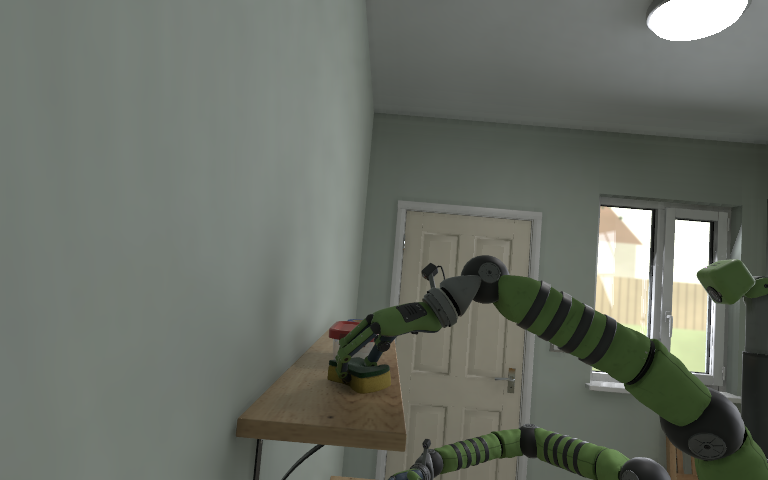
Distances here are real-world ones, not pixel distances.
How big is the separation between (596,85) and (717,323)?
1.759 m

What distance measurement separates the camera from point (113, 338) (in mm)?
273

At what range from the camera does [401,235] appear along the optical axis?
2.783 metres

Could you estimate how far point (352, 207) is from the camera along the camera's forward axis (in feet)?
6.129

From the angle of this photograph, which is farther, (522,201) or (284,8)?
(522,201)

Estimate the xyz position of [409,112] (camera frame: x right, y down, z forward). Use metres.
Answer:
(0.159, -0.796, 2.799)

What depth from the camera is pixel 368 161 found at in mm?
2710

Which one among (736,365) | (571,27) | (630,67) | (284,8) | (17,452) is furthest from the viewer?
(736,365)

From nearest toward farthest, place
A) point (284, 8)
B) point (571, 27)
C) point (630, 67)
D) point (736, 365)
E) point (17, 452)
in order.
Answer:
1. point (17, 452)
2. point (284, 8)
3. point (571, 27)
4. point (630, 67)
5. point (736, 365)

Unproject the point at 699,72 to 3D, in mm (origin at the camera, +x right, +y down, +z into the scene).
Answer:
(1409, -748, 2000)

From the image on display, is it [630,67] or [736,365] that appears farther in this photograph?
[736,365]

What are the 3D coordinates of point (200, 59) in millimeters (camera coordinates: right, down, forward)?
(-147, -144, 358)

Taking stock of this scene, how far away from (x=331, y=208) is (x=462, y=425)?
2024mm

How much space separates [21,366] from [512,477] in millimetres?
2986

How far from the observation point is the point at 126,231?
27.7 centimetres

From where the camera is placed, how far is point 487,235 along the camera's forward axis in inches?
110.03

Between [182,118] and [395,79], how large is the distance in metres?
2.148

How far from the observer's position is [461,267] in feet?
9.125

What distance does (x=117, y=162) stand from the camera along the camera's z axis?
0.860 ft

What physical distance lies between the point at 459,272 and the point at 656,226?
1325 mm

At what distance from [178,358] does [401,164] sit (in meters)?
2.545

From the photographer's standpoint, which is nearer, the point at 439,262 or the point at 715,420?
the point at 715,420

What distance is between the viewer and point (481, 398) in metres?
2.723
